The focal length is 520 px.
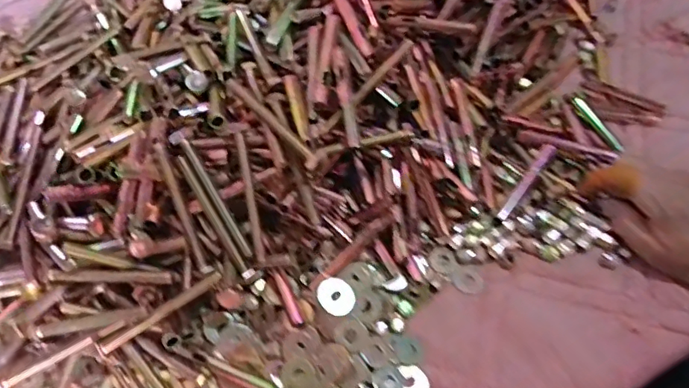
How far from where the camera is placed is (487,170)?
1.582 feet

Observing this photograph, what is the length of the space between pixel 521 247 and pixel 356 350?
0.165m

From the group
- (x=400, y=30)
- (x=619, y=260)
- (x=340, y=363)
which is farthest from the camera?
(x=400, y=30)

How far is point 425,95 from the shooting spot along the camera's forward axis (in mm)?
467

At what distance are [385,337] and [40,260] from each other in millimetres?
283

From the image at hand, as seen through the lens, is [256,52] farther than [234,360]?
Yes

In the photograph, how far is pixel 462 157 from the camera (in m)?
0.454

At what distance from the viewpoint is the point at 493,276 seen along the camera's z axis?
43.7 cm

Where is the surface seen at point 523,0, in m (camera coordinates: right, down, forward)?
(0.178, -0.192, 0.537)

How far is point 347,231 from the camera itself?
1.350 feet

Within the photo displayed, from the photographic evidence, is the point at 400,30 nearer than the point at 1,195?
No

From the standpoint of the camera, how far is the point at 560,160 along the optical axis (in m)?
0.489

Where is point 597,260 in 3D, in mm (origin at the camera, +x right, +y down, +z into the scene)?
(204, 54, 437)

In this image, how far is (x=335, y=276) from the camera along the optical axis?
0.408 m

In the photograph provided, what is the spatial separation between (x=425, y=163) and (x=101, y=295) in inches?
10.79

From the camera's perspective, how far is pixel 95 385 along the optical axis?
0.383 meters

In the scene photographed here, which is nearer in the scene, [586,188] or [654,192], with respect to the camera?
[654,192]

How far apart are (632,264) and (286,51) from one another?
0.330 m

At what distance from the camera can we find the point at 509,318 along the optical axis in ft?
1.378

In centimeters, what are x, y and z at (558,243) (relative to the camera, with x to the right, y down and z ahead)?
(17.6, 4.1, 44.4)

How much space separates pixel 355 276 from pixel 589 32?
14.68 inches

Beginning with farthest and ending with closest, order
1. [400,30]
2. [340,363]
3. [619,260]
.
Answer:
[400,30] > [619,260] > [340,363]

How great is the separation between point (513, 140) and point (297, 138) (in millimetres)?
210
